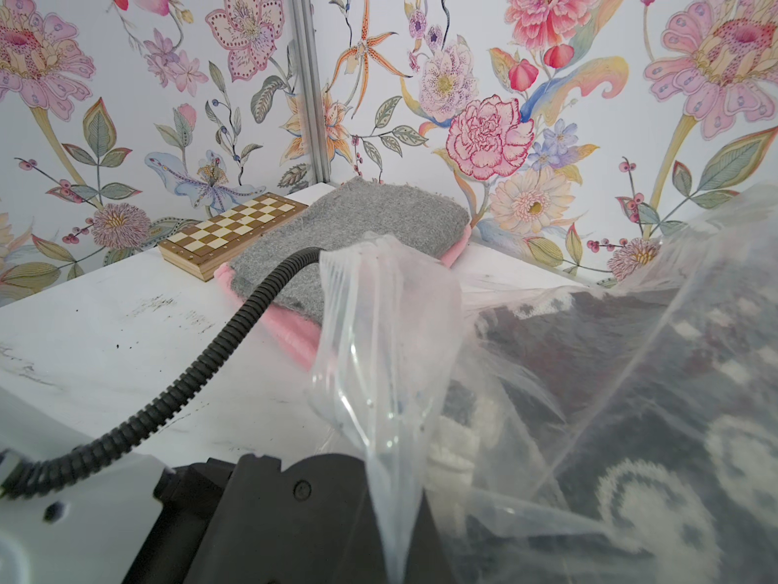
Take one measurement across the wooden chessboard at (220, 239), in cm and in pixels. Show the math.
Real size: about 23.9 cm
Edge pixels: (177, 265), (290, 199)
Size in the image = sqrt((290 - 177)^2 + (265 - 199)^2) = 131 px
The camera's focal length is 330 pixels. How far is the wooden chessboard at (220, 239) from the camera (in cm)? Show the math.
Distance from the camera = focal length * real size / size in the image = 330 * 23.9 / 131 = 60.2 cm
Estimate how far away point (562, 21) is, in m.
0.445
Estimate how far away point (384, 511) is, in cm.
7.2
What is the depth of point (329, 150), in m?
0.846
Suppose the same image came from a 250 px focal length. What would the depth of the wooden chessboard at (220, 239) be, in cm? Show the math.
Distance from the camera = focal length * real size / size in the image = 250 * 23.9 / 131 = 45.6 cm
